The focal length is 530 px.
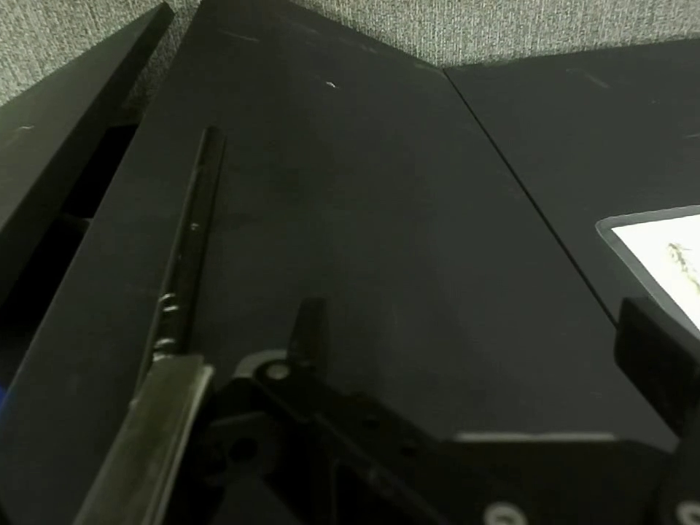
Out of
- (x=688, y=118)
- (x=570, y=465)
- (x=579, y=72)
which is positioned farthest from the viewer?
(x=579, y=72)

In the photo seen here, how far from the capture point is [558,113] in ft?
1.89

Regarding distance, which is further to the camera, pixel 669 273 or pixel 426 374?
pixel 669 273

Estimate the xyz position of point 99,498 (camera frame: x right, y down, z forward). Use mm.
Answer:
(-37, 35, 82)

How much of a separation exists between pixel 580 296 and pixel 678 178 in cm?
18.9

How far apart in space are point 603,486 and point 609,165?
451mm

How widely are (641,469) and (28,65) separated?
0.94 meters

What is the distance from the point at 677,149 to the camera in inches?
18.99

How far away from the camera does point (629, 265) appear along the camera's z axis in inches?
14.02

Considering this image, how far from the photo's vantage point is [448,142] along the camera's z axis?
0.51 m

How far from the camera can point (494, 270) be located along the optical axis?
35.8 cm

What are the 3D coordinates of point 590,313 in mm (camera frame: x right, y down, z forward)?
(149, 32, 324)

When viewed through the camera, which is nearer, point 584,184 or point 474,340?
point 474,340

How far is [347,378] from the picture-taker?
0.27m

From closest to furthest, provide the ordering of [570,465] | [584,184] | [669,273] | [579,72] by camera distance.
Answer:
[570,465]
[669,273]
[584,184]
[579,72]

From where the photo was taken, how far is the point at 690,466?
0.248 ft

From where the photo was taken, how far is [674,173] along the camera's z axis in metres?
0.45

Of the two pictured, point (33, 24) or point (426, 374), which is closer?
point (426, 374)

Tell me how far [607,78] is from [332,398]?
686 millimetres

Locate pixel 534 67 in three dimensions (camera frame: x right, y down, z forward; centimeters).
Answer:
(24.7, -26.2, 70.5)

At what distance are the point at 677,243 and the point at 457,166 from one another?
186 mm

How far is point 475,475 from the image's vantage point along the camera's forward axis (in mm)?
75

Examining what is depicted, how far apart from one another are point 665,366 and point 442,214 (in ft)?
0.92
